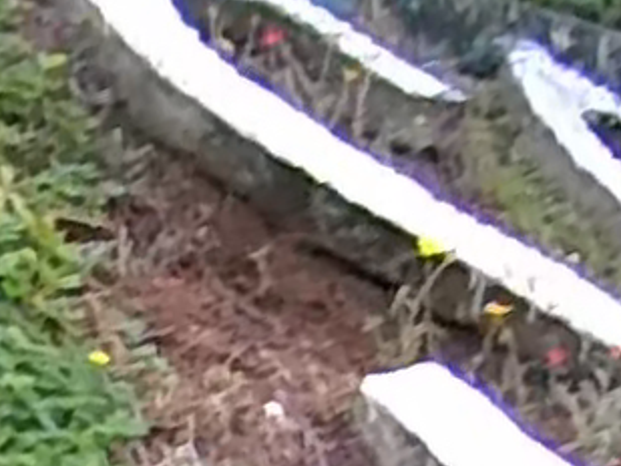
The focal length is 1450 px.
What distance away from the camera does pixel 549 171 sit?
237.7 centimetres

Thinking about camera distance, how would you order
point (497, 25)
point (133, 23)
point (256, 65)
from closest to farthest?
point (133, 23), point (256, 65), point (497, 25)

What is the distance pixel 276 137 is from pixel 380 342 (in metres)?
0.28

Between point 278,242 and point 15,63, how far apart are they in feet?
1.17

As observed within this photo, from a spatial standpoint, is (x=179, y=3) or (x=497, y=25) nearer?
(x=179, y=3)

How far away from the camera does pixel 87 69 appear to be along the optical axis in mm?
1628

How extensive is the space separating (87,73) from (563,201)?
0.95 m

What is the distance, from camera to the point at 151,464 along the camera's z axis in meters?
1.28

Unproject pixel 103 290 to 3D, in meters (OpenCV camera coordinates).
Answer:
(-0.205, 0.057, 1.433)

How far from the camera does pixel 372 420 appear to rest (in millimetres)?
1436

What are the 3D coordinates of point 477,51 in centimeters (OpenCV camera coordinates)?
(29.6, -32.4, 263.5)

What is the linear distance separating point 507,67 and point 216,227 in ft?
3.62

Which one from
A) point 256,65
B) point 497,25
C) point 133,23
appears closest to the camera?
point 133,23

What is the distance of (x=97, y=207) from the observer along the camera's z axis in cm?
151.8

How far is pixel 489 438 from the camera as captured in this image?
1.48m

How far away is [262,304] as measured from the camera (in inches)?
64.95

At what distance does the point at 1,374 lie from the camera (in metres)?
1.19

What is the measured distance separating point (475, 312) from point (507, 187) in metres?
0.58

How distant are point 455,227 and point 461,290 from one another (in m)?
0.09

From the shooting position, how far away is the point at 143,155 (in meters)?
1.64

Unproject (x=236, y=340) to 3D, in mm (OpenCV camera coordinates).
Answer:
(-80, 116, 1565)

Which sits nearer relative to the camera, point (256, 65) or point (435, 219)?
point (435, 219)

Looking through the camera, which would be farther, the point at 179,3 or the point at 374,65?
the point at 374,65
